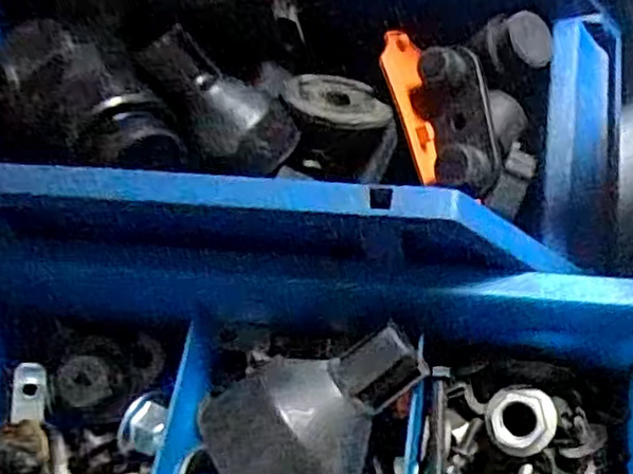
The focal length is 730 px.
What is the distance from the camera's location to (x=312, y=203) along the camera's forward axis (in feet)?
0.74

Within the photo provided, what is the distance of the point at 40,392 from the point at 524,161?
211mm

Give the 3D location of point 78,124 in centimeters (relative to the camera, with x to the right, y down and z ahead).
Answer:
(-7.5, -3.6, 26.9)

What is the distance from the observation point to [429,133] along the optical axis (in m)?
0.31

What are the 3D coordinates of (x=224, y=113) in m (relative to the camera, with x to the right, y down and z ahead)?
(-0.031, -0.044, 0.288)

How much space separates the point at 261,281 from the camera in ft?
0.84

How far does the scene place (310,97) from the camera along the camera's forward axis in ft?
1.01

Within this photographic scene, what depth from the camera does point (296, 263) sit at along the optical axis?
0.840 ft

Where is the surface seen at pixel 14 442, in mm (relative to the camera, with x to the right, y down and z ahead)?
(-109, 78, 294)

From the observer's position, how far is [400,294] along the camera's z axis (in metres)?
0.24

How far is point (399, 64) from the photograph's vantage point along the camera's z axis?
12.46 inches

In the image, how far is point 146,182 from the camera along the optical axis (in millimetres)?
242

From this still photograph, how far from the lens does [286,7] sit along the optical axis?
0.32m
